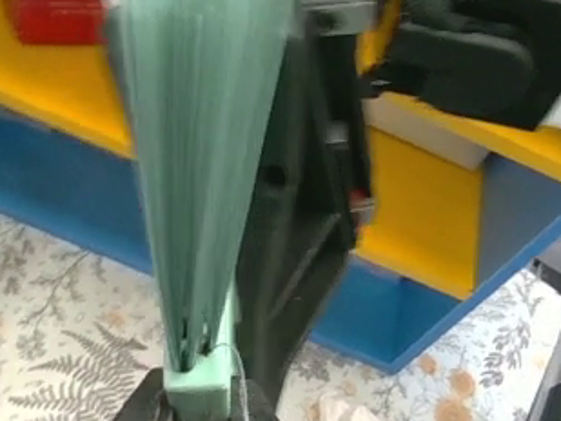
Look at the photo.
Q: From the camera, how far is the spot at (x=454, y=356) (cm)?
A: 69.9 cm
Q: So how far away from us is the spot at (x=106, y=265) in this picture (cm)?
A: 61.5 cm
Q: Less than 30 cm between the lens and the spot at (x=458, y=251)?
A: no
Q: Work out how far the spot at (x=512, y=104) is from the camera's viewpoint. Answer in cm.
A: 28.3 cm
Q: Does the spot at (x=71, y=69) lie farther from the camera than the spot at (x=4, y=137)?
A: no
